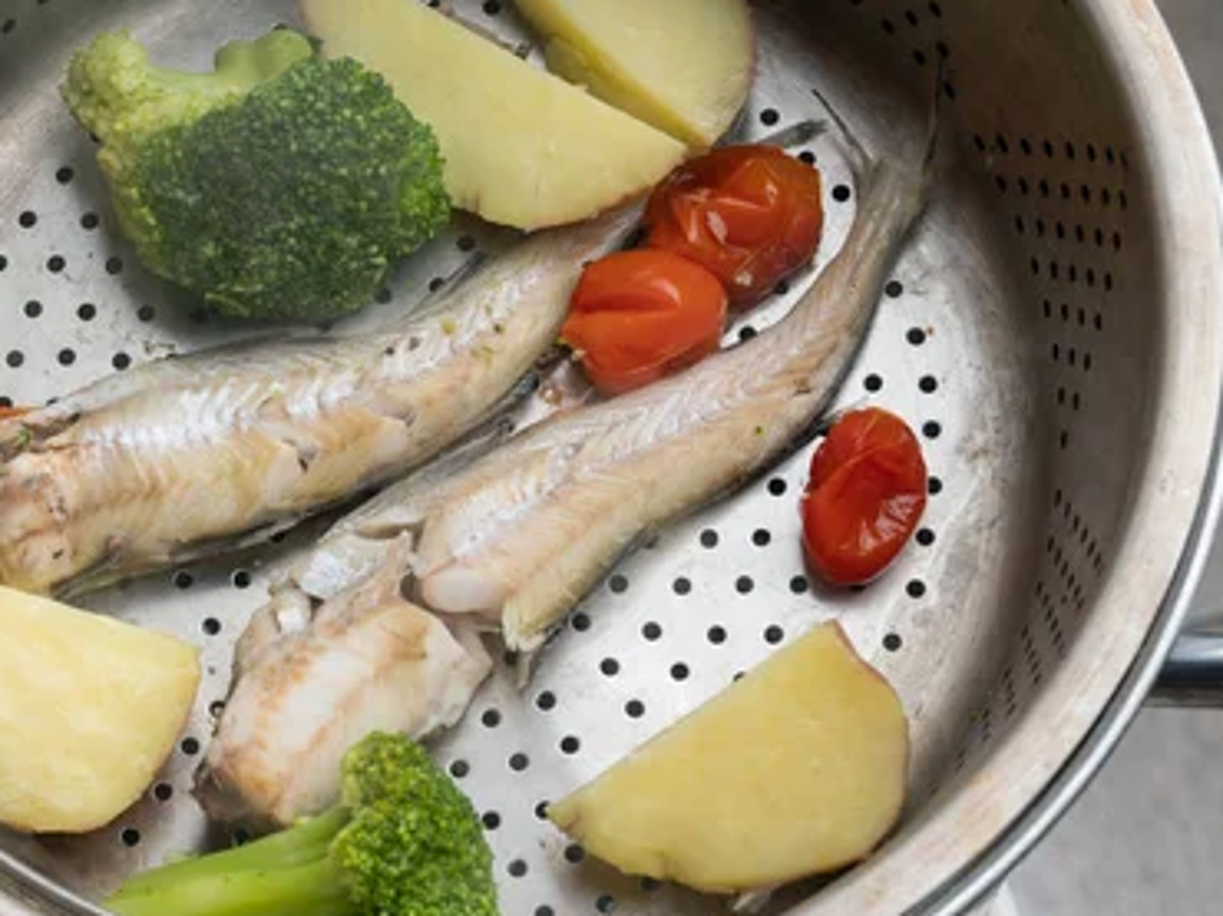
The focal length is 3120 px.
What length does the cherry tomato seen at (864,497) have? A rough figure will do. 3 cm.
will need to grip the cherry tomato seen at (864,497), how wide is it
A rough figure will do. 2 cm.
Teleop here, how wide is the whole fish body seen at (530,527) so I can set the jaws? A rough figure will do. 3 cm.
What is the longest dimension of the whole fish body seen at (530,527)? A rough figure will do. 18 cm.
